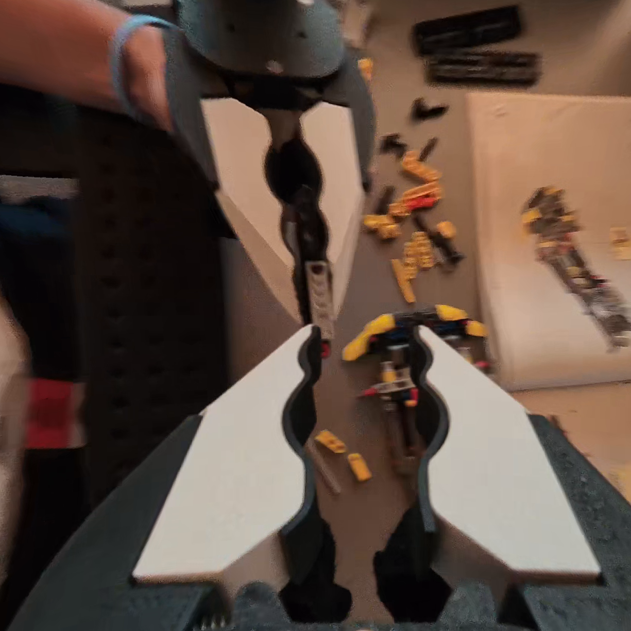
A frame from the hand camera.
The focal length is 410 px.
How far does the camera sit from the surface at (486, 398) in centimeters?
Its depth is about 9.2 cm.
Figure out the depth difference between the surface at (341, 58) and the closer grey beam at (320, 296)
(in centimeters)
Around 3.5 cm deeper.
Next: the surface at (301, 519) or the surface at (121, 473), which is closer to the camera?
Should be the surface at (301, 519).
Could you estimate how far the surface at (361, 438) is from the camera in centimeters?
I'd estimate 33.5 cm.
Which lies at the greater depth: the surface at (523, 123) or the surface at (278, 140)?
The surface at (523, 123), I'd say.
